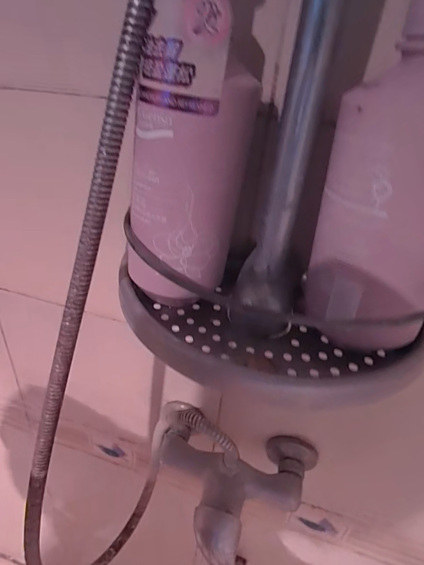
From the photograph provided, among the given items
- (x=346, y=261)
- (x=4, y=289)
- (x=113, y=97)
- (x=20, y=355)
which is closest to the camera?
(x=113, y=97)

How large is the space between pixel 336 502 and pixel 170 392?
0.271m

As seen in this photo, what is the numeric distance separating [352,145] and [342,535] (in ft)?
1.884

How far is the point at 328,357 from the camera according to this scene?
26.8cm

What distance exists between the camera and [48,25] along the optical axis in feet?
0.773

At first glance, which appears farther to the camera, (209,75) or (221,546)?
(221,546)

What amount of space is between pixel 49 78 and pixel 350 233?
32.1cm

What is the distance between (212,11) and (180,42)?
21mm

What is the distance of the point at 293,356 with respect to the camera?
0.868 feet

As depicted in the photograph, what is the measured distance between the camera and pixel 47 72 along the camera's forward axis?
1.058 feet

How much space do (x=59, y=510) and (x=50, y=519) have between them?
0.069 meters

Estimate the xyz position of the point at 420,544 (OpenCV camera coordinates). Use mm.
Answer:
(279, 352, 528)

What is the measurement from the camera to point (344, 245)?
0.734 feet

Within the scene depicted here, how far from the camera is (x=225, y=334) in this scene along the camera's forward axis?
276 millimetres

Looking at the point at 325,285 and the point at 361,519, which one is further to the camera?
the point at 361,519

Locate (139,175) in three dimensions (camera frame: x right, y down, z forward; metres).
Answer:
(-0.049, -0.072, 0.230)

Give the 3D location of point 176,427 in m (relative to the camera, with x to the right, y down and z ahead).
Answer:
(-0.047, 0.186, 0.471)

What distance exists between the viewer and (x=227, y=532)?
0.392 meters

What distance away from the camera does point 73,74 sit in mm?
322

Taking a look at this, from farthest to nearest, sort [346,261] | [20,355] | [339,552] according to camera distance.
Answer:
1. [339,552]
2. [20,355]
3. [346,261]

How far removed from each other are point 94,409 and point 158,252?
1.260ft

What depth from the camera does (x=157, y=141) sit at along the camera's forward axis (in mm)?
211

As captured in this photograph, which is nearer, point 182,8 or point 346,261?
point 182,8
